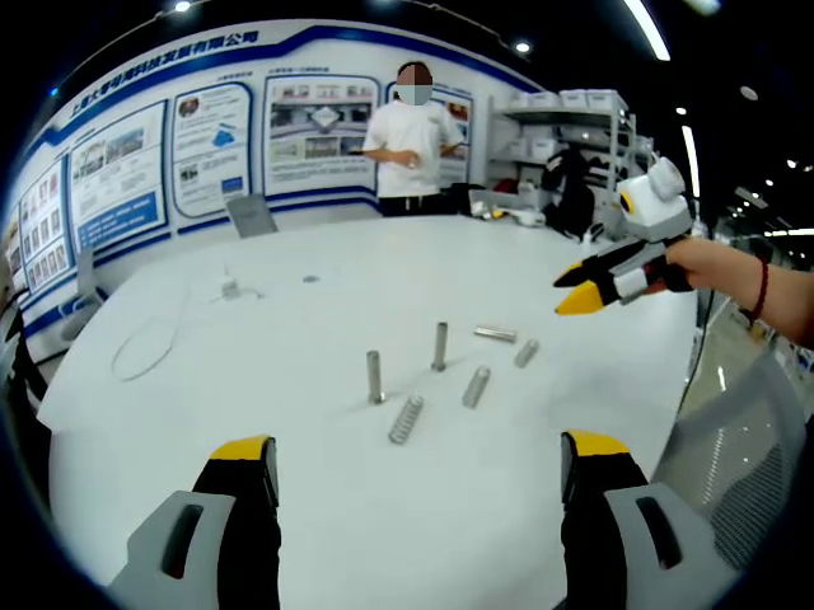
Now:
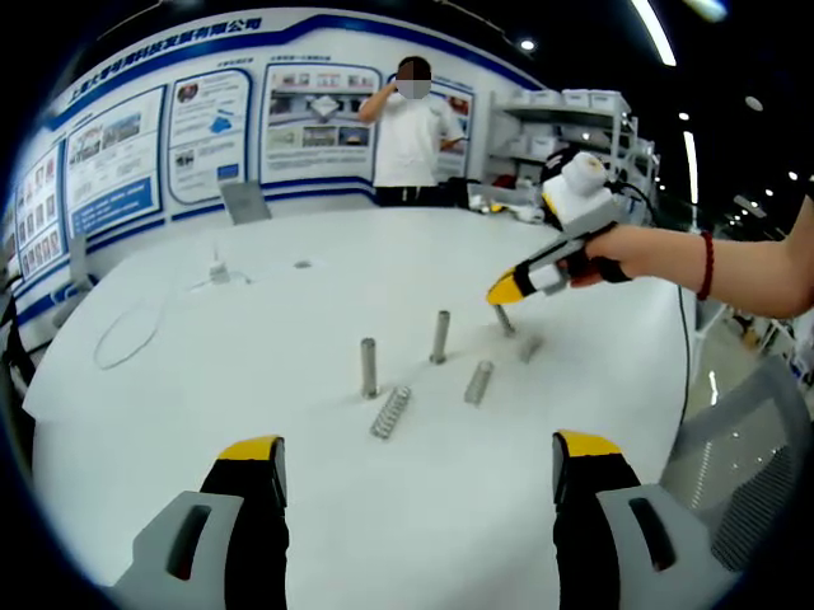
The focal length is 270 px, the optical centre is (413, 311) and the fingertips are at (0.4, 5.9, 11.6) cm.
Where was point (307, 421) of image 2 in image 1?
[315, 427]
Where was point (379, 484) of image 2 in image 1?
[386, 484]
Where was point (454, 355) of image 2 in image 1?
[454, 362]
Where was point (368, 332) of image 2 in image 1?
[373, 344]
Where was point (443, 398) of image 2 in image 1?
[443, 403]
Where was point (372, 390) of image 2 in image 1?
[377, 397]
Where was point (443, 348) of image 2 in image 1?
[443, 357]
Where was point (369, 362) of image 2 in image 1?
[374, 372]
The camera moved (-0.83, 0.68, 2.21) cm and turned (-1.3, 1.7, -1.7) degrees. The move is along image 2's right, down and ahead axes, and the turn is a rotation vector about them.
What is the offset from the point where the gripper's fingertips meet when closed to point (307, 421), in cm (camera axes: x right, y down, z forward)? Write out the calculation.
In image 1: (315, 427)
Lens distortion: too large to triangulate
Estimated depth ≈ 19.9 cm
Right of the camera ≈ -8.9 cm
Down from the camera ≈ 9.2 cm
From the fingertips = (right, down, depth) - fingertips = (-8.9, 9.2, 19.9) - (0.4, 5.9, 11.6) = (-9.3, 3.3, 8.3) cm
Would closing now pinch that exact spot? no
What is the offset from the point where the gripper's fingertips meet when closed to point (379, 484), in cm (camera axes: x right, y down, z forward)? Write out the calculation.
In image 1: (386, 484)
Lens distortion: too large to triangulate
Estimated depth ≈ 15.9 cm
Right of the camera ≈ -2.4 cm
Down from the camera ≈ 12.1 cm
From the fingertips = (right, down, depth) - fingertips = (-2.4, 12.1, 15.9) - (0.4, 5.9, 11.6) = (-2.8, 6.2, 4.3) cm
Would closing now pinch that exact spot? no
